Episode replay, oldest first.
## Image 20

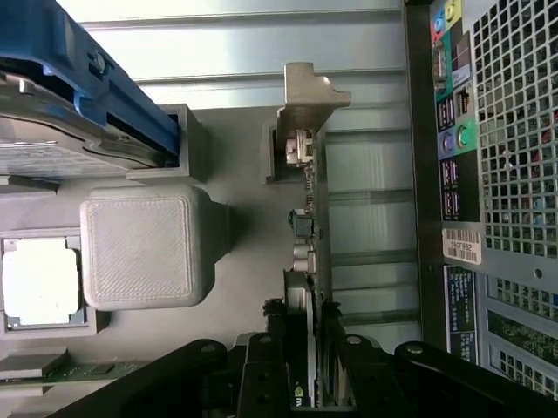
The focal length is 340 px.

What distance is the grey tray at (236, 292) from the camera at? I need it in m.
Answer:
0.216 m
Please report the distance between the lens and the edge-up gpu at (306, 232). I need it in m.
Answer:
0.152 m
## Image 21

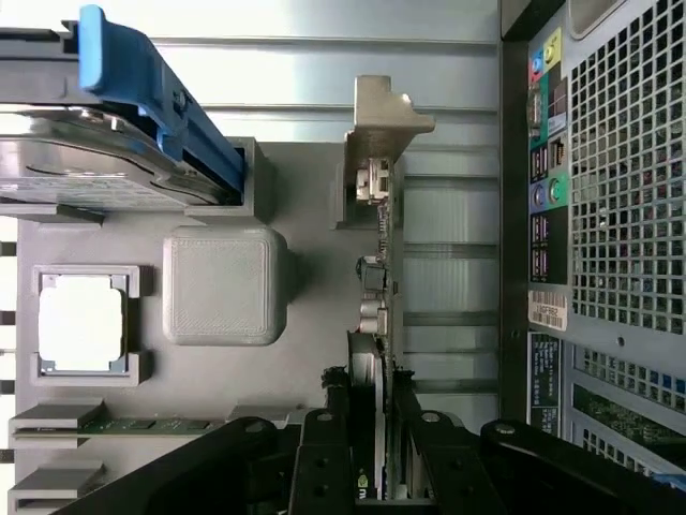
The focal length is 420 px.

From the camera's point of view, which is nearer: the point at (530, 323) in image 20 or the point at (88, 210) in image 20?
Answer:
The point at (88, 210) in image 20
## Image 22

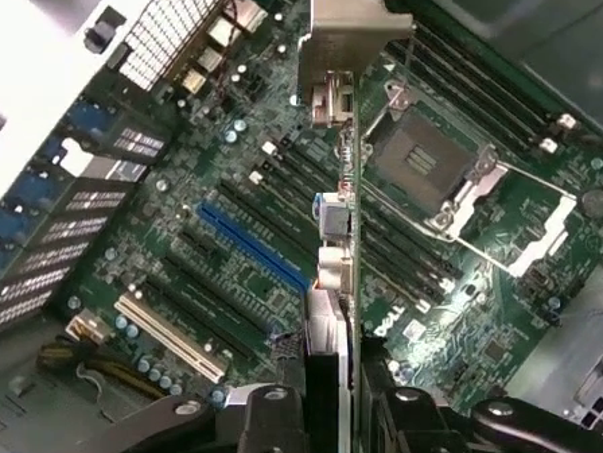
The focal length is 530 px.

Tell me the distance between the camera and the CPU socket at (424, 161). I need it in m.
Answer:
0.358 m
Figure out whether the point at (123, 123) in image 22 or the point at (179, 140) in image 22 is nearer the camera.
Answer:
The point at (123, 123) in image 22
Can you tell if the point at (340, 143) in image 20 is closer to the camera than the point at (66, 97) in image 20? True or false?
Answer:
False
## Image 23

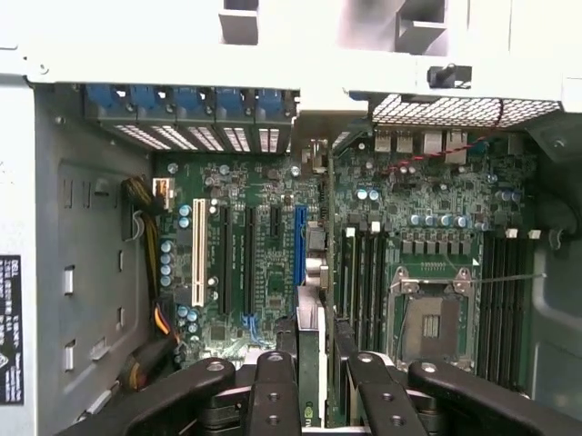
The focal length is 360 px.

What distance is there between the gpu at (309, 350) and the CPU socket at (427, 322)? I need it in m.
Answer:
0.210 m
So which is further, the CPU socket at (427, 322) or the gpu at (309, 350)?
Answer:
The CPU socket
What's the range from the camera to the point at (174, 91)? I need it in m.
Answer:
0.169 m
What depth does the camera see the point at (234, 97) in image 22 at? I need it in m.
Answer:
0.354 m
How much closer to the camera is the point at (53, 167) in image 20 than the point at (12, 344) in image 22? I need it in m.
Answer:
0.144 m
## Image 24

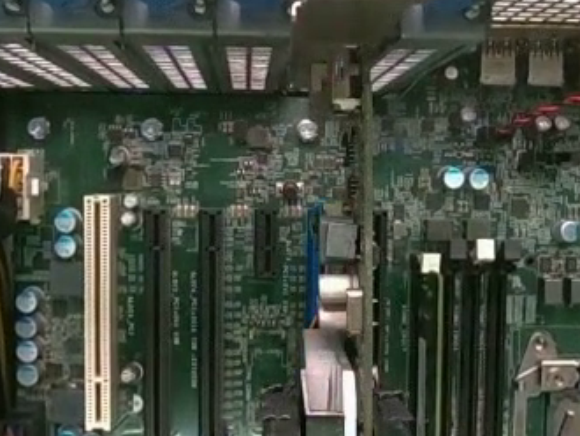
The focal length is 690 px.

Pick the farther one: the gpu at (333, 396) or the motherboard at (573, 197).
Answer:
The motherboard
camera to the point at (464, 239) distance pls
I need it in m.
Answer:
0.265 m
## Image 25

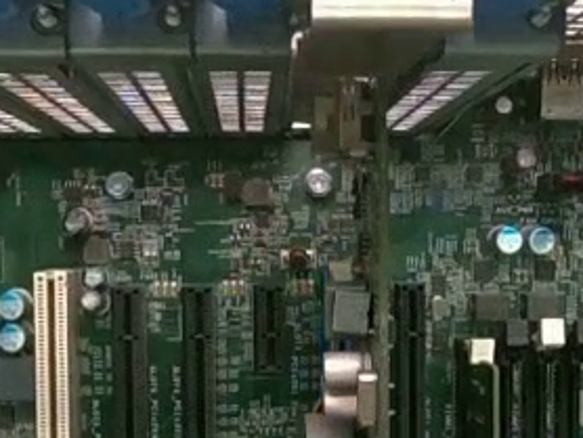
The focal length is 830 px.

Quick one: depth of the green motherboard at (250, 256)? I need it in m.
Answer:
0.242 m
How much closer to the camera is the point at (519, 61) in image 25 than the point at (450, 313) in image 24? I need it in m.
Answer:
0.116 m
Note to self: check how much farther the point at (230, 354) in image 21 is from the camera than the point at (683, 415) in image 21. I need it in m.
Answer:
0.102 m
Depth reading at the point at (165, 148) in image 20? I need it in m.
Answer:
0.160 m
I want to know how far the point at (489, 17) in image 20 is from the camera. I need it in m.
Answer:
0.155 m
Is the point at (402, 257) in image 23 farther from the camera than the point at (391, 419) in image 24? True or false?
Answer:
True
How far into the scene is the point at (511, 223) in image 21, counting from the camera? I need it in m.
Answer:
0.229 m
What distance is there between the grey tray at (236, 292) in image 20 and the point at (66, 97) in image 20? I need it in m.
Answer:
0.155 m
